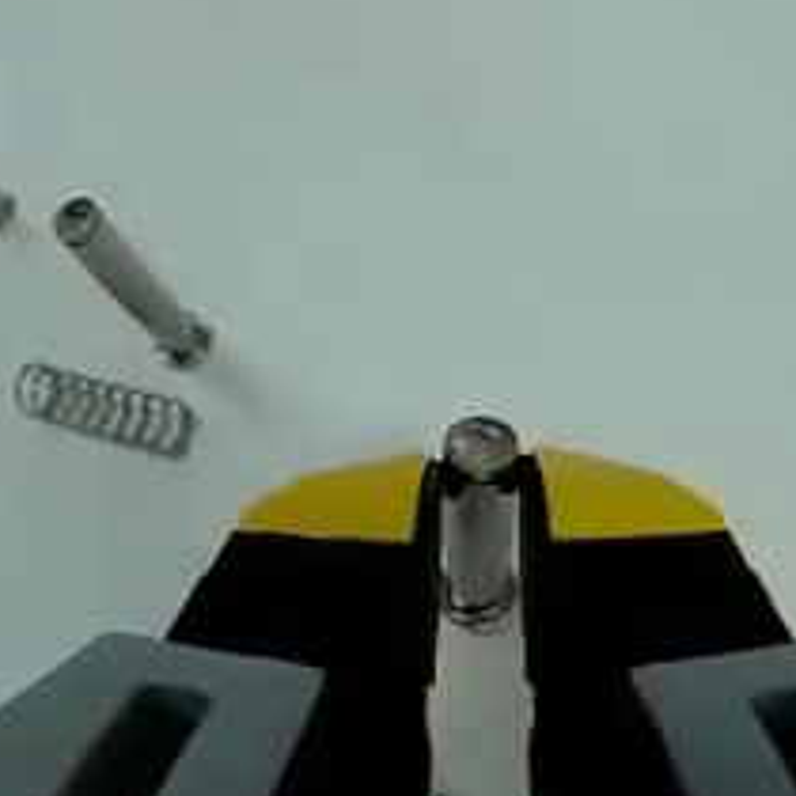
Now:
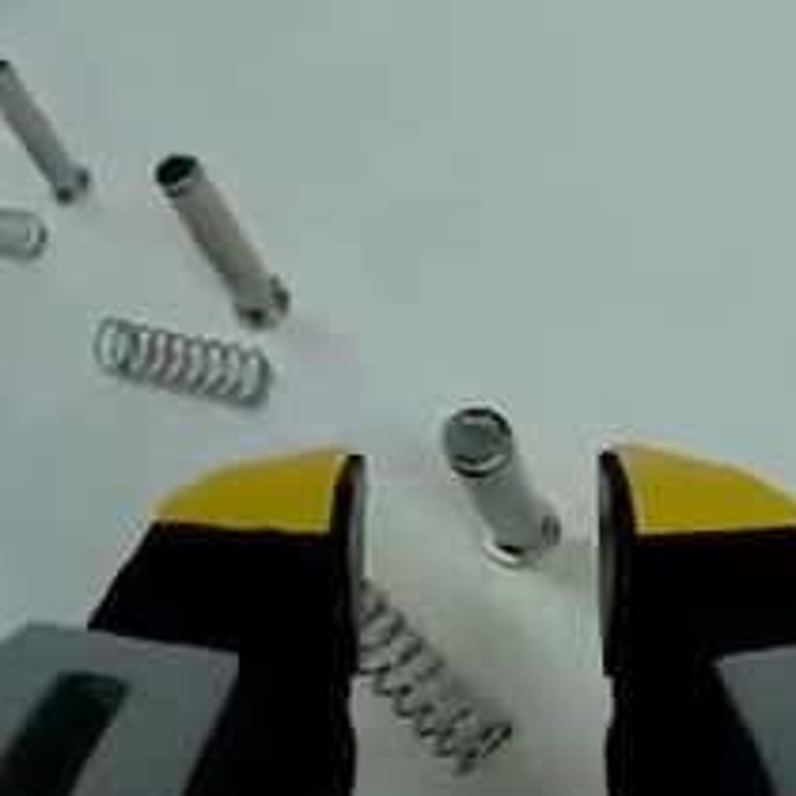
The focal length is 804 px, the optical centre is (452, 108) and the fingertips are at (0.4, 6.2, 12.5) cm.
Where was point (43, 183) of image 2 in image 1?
out of view
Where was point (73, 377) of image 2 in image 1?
[1, 421]
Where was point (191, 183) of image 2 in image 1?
[91, 229]
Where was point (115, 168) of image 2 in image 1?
[41, 193]
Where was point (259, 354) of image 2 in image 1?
[180, 401]
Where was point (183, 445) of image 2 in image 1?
[117, 493]
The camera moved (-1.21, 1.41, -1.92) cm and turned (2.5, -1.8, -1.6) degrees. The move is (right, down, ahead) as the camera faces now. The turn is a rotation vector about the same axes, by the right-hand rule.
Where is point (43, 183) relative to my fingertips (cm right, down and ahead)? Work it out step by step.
Same point in image 1: out of view, so can't triangulate
Depth ≈ 27.6 cm
Right of the camera ≈ -15.5 cm
Down from the camera ≈ 2.9 cm
Offset = (right, down, depth) - fingertips = (-15.5, 2.9, 27.6) - (0.4, 6.2, 12.5) = (-15.9, -3.3, 15.1) cm
Is that point where the fingertips would close? no
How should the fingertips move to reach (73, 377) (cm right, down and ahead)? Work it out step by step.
Same point in image 1: (1, 421)
Lens distortion: too large to triangulate
Depth ≈ 20.8 cm
Right of the camera ≈ -11.1 cm
Down from the camera ≈ 7.9 cm
Offset = (right, down, depth) - fingertips = (-11.1, 7.9, 20.8) - (0.4, 6.2, 12.5) = (-11.5, 1.7, 8.3) cm
Is that point where the fingertips would close? no
